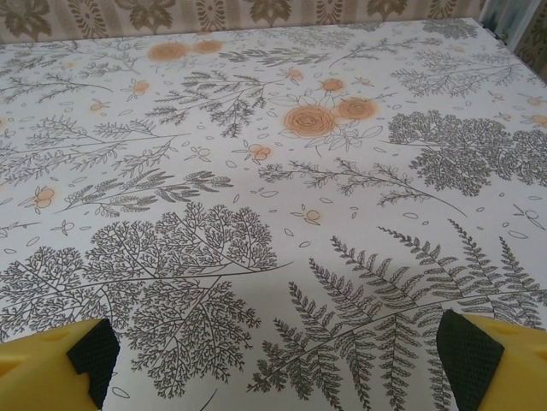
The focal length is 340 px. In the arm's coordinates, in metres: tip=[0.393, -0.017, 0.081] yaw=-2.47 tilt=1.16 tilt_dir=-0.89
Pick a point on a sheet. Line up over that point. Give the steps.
Sheet: pixel (274, 203)
Going straight down, the gripper lands at: (283, 390)
Offset right in the image ≈ -0.002 m
Offset up in the image ≈ 0.105 m
Image right, in the arm's axes = (cos(yaw), sin(yaw)) = (cos(-2.47), sin(-2.47)) = (-0.783, -0.622)
Image up, in the arm's axes = (-sin(yaw), cos(yaw)) = (0.622, -0.783)
Move = offset right × image right + offset up × image up = -0.002 × (-0.783, -0.622) + 0.105 × (0.622, -0.783) = (0.067, -0.081) m
New position = tip + move = (0.393, -0.017) + (0.067, -0.081) = (0.460, -0.098) m
Distance to move = √(0.067² + (-0.081)²) = 0.105 m
Lined up before the move (within 0.02 m)? 0.105 ≥ 0.02, so no
